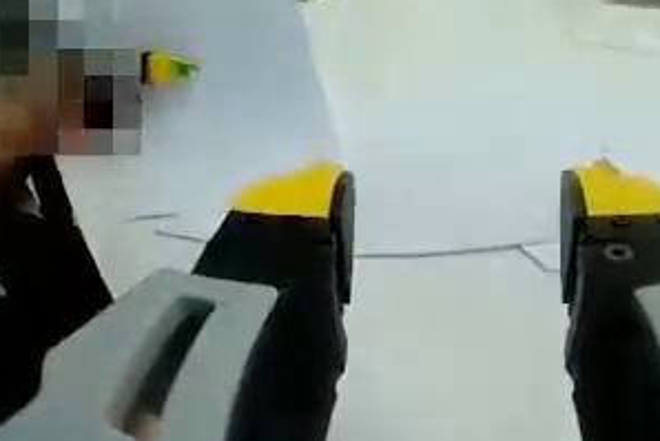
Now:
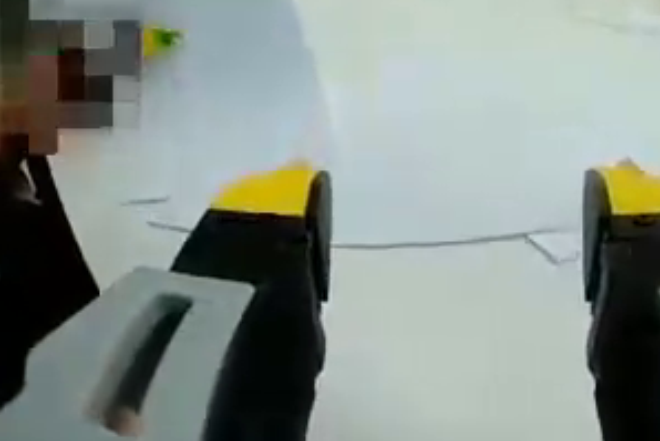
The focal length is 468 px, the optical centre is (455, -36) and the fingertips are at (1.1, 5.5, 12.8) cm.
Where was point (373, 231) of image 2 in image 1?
[377, 243]
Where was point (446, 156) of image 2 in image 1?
[447, 172]
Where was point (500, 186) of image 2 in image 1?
[497, 200]
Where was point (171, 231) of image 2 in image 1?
[184, 241]
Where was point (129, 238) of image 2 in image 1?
[138, 250]
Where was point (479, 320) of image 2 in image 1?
[473, 326]
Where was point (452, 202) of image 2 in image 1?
[451, 216]
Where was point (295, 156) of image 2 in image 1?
[316, 160]
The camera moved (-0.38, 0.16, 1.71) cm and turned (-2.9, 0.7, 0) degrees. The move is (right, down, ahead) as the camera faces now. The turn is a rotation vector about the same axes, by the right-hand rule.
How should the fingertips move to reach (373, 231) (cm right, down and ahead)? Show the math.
In image 1: (377, 243)
Lens distortion: too large to triangulate
Estimated depth ≈ 24.6 cm
Right of the camera ≈ -5.0 cm
Down from the camera ≈ 16.1 cm
From the fingertips = (right, down, depth) - fingertips = (-5.0, 16.1, 24.6) - (1.1, 5.5, 12.8) = (-6.1, 10.6, 11.8) cm
Between the fingers? no
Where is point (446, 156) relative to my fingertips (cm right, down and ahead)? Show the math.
In image 1: (447, 172)
Lens distortion: too large to triangulate
Estimated depth ≈ 32.4 cm
Right of the camera ≈ -0.7 cm
Down from the camera ≈ 14.1 cm
From the fingertips = (right, down, depth) - fingertips = (-0.7, 14.1, 32.4) - (1.1, 5.5, 12.8) = (-1.8, 8.6, 19.6) cm
Between the fingers? no
